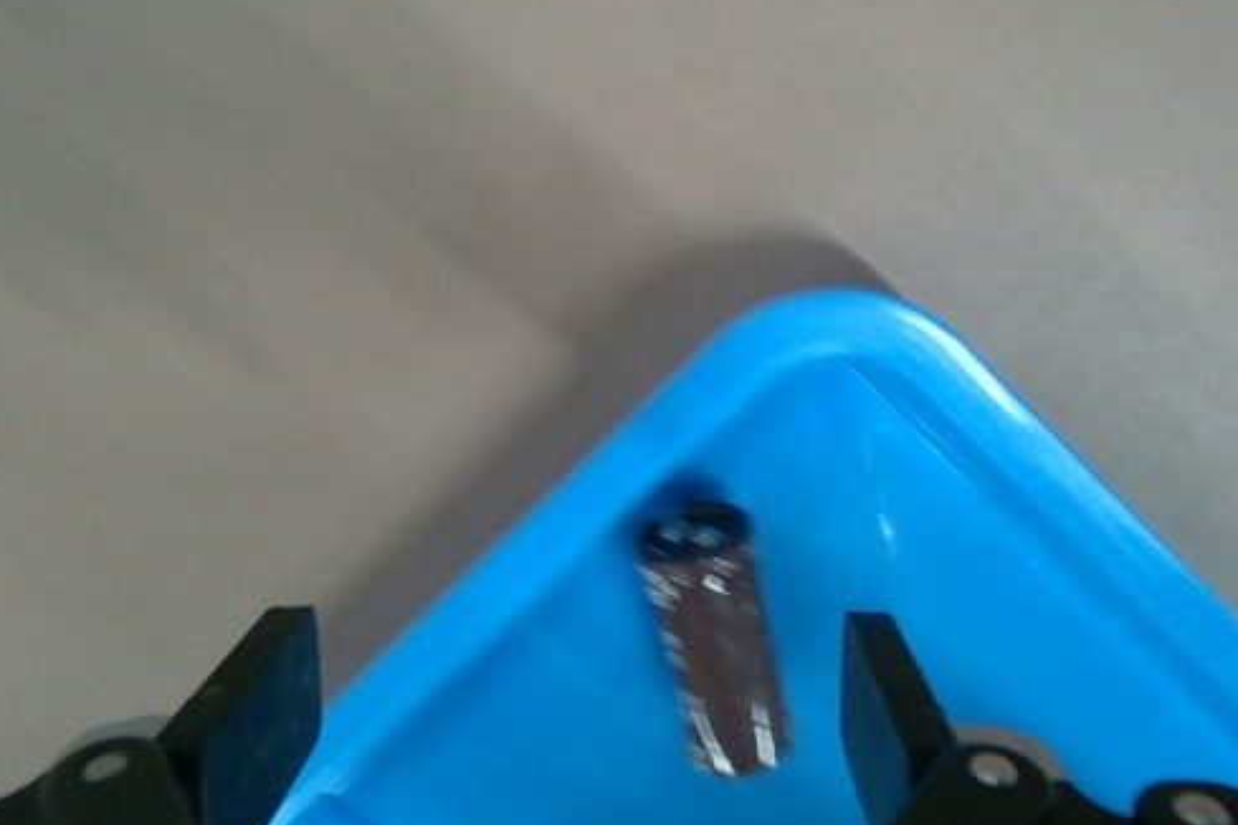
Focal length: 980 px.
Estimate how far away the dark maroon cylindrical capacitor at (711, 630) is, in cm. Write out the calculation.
Real span ≈ 6.6 cm
Edges: (687, 508), (741, 776)
Span in pixels = sqrt((741 - 687)^2 + (776 - 508)^2) = 273 px
Distance = focal length * real span / span in pixels = 980 * 6.6 / 273 = 23.7 cm
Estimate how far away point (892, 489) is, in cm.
24.8
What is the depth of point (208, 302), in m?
0.242
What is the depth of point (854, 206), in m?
0.230
